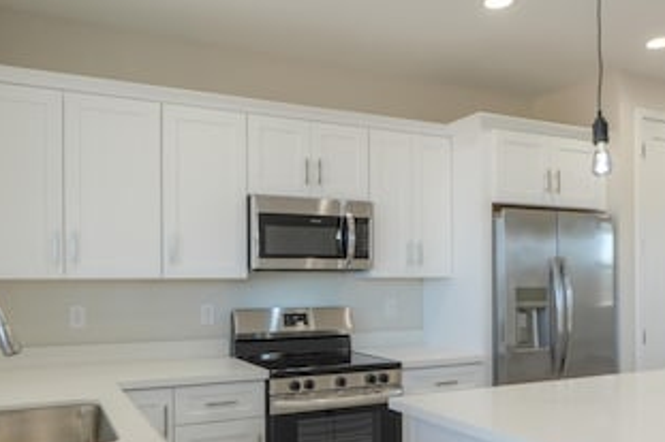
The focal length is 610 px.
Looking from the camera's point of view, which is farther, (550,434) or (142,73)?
(142,73)

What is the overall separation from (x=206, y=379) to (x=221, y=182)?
3.40 feet

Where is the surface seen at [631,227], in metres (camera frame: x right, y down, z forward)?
(1.97, 0.06, 4.05)

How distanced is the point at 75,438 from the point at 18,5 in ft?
7.26

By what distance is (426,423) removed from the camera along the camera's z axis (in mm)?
2134

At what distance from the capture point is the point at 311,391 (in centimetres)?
300

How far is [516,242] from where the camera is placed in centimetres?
360

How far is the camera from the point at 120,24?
11.0ft

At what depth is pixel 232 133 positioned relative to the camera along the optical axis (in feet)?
10.8

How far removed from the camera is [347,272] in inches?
142

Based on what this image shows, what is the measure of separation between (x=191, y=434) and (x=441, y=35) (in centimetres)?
254

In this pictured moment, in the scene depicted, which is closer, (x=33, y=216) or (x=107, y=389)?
(x=107, y=389)

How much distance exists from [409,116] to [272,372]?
2.12 metres

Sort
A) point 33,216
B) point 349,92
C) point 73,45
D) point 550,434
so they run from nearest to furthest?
point 550,434, point 33,216, point 73,45, point 349,92

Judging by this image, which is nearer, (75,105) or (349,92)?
(75,105)

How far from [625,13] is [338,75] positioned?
1674 mm

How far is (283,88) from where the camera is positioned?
3.86 m

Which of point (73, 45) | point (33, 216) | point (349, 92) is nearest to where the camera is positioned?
point (33, 216)

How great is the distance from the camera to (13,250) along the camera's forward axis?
2.76 metres

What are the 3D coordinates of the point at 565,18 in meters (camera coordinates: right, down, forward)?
(1.23, -1.06, 3.33)

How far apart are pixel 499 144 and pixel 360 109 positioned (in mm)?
942

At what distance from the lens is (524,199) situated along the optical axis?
377 cm

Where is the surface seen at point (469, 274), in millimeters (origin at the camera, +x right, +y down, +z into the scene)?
(828, 335, 3700)
